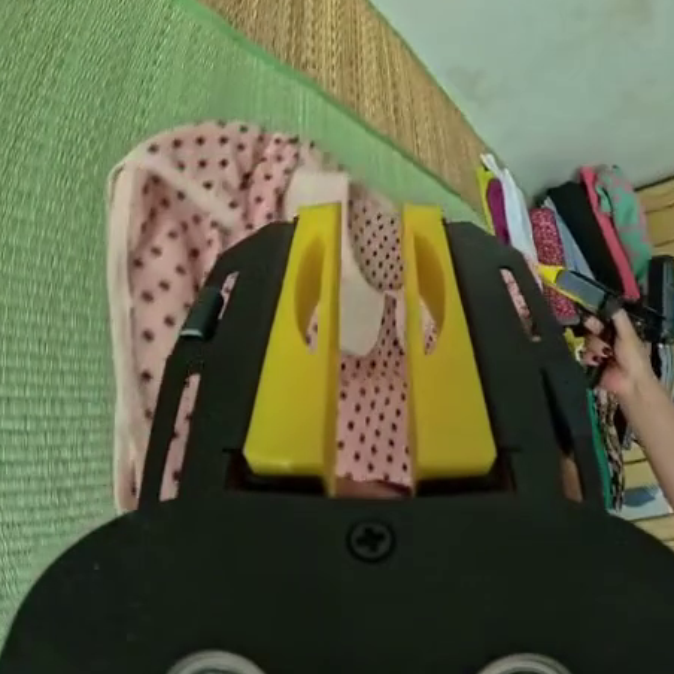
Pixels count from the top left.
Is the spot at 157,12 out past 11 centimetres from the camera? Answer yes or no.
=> yes
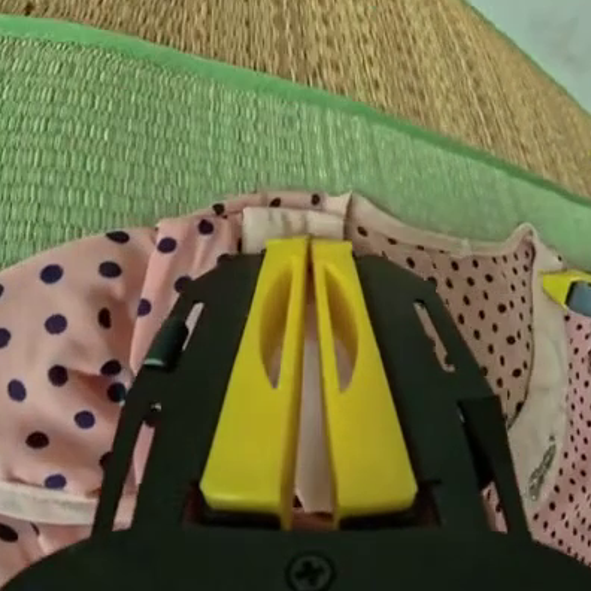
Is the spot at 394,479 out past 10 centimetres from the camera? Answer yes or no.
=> no
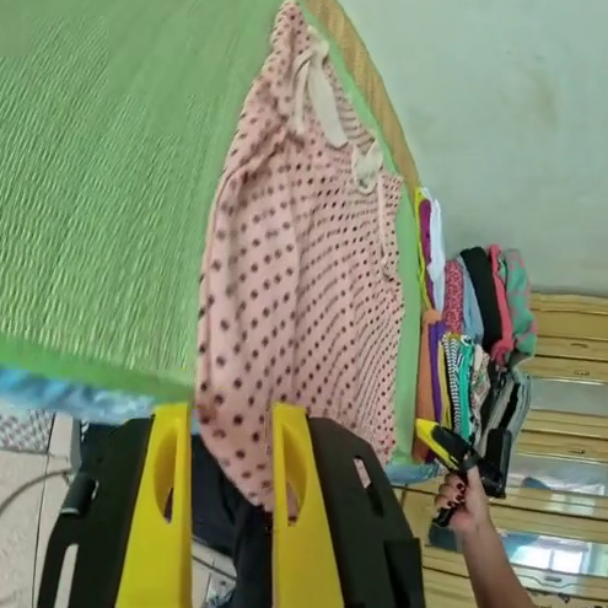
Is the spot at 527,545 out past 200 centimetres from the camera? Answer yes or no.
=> no
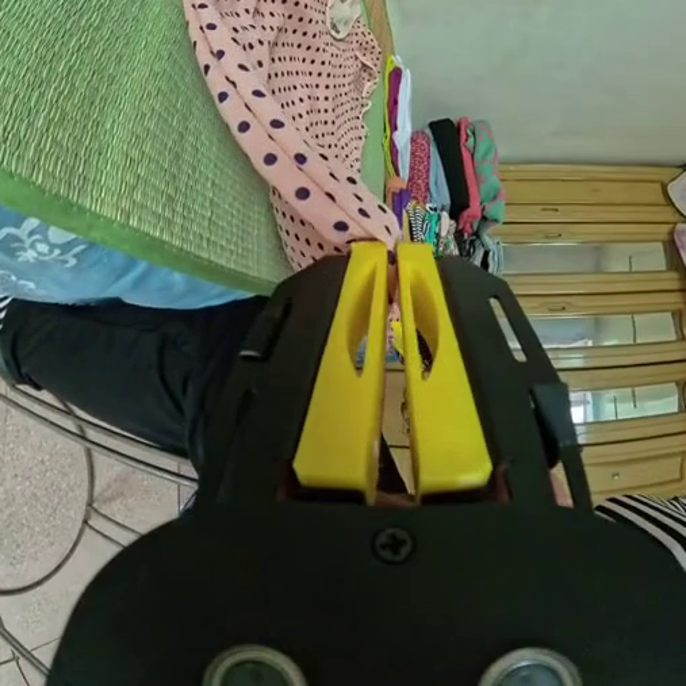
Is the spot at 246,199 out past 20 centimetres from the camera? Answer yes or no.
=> yes
